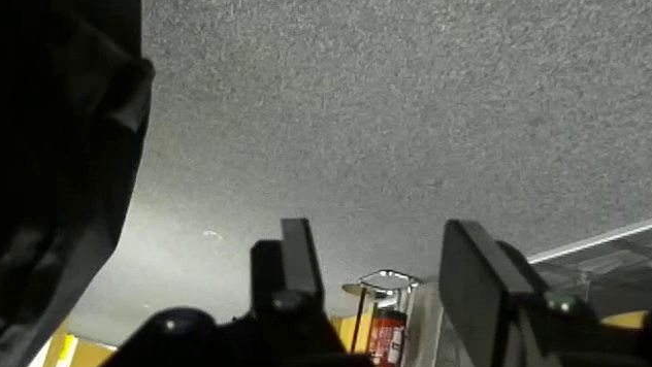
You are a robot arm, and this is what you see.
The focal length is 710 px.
Estimate the camera's range to the surface at (199, 38). (Unit: meters) 2.69 m.
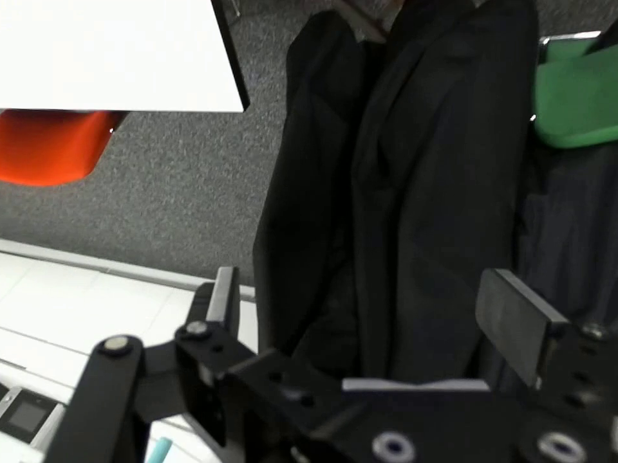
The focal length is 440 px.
Estimate the camera's range to the surface at (57, 139). (Unit: meters) 0.94 m.
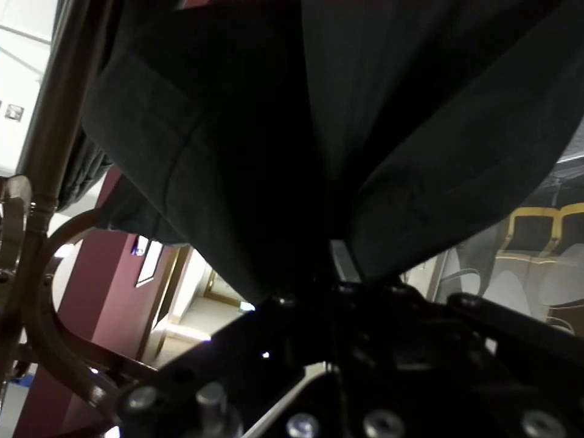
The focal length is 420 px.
Estimate the camera's range to the surface at (52, 52). (Unit: meters) 0.39 m.
